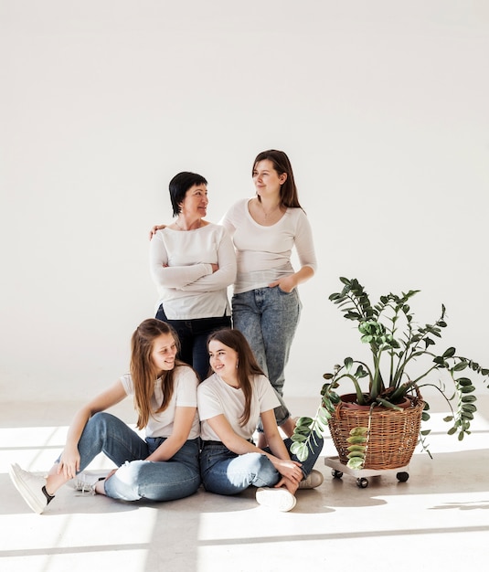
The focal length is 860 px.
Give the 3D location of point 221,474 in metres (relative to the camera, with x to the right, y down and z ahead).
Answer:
(-0.09, 0.78, 3.54)

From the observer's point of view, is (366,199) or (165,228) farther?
(366,199)

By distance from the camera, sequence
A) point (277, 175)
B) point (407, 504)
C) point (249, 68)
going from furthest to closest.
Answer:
point (249, 68) > point (277, 175) > point (407, 504)

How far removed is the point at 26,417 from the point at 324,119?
9.18 ft

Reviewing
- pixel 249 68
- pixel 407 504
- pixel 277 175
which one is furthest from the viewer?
pixel 249 68

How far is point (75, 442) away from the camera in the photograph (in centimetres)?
346

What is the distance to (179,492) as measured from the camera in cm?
348

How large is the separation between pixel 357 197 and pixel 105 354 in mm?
2065

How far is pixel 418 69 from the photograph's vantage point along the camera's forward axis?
19.4 feet

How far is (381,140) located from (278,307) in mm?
2329

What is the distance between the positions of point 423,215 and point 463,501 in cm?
289

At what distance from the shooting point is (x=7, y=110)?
19.0ft

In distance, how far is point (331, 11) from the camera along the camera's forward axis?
5836 mm

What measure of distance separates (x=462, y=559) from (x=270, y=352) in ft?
5.04

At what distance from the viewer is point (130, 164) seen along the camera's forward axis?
5.84 metres

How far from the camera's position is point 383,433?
364 centimetres

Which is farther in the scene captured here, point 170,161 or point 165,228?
point 170,161

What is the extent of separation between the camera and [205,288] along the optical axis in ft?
13.0

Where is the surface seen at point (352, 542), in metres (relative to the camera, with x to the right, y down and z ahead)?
(0.38, 0.90, 3.00)

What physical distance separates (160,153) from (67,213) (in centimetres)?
76

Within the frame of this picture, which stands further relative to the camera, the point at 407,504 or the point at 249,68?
the point at 249,68

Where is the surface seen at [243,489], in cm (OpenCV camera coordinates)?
(0, 83, 350)

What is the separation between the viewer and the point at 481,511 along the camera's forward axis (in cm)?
331
